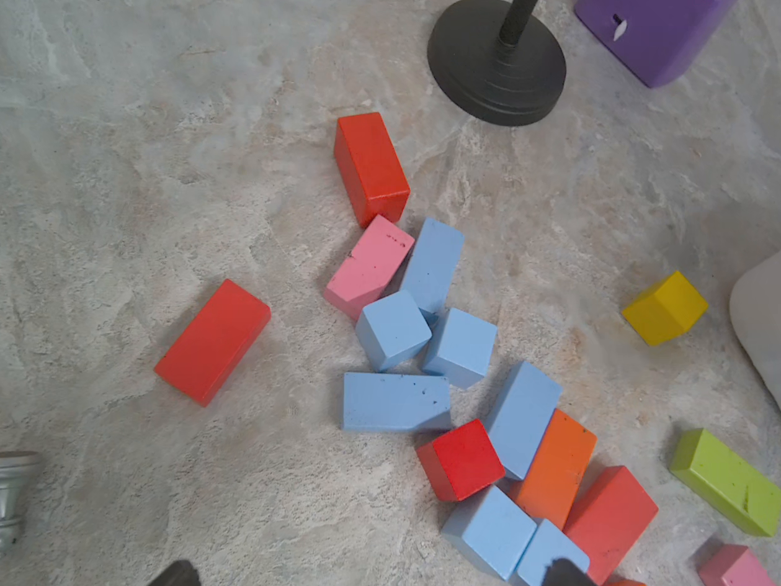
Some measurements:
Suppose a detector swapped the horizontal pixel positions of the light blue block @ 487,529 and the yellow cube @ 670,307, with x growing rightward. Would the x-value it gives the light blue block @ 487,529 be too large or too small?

too large

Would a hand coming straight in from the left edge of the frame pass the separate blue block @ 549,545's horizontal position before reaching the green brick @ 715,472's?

yes

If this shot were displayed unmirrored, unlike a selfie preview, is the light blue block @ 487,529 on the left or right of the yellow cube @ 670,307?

left

